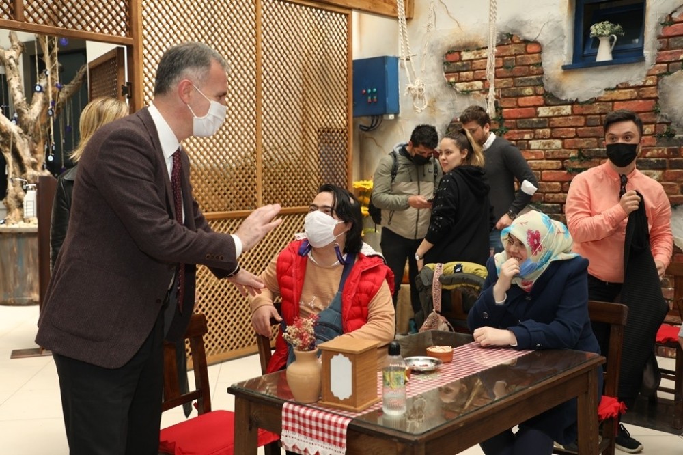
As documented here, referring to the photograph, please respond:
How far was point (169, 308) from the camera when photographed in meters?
2.16

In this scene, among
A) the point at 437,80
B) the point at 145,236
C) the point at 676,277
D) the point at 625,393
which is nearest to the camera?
the point at 145,236

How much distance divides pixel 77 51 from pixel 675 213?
7451mm

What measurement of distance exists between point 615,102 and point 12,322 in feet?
17.9

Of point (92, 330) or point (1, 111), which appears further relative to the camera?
point (1, 111)

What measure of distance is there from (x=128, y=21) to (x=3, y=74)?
5091 mm

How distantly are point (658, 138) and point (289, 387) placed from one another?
4030 millimetres

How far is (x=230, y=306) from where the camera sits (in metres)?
5.38

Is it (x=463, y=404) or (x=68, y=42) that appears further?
(x=68, y=42)

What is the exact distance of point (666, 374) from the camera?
172 inches

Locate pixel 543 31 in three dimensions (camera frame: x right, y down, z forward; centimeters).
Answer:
(151, -147, 559)

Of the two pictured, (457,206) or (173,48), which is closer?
(173,48)

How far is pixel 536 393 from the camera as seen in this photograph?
6.91ft

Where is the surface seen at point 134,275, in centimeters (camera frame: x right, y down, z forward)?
(-54, 13, 195)

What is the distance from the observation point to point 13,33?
7.55m

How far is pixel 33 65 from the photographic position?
31.6 ft

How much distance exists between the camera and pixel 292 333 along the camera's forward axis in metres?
1.94

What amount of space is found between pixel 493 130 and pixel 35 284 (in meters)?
4.93

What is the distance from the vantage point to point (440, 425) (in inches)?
68.4

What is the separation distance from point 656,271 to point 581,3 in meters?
2.77

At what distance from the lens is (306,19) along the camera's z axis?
18.6 feet

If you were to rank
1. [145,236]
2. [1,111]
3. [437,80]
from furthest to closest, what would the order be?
[1,111], [437,80], [145,236]

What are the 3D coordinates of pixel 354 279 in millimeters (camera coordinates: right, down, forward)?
(47, 195, 2783)
